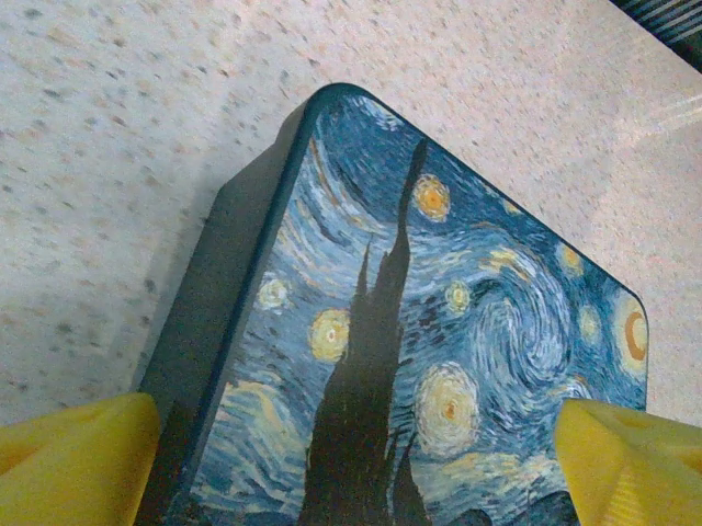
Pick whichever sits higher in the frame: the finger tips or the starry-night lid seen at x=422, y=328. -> The starry-night lid seen at x=422, y=328.
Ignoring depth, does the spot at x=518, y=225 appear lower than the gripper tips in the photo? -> No.
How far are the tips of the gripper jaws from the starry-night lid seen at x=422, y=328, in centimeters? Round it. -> 3 cm.
